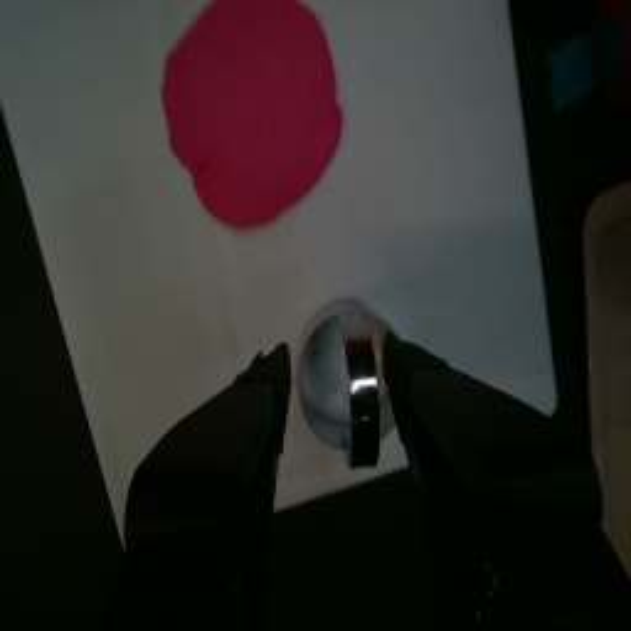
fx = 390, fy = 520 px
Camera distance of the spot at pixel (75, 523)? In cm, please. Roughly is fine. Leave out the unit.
24
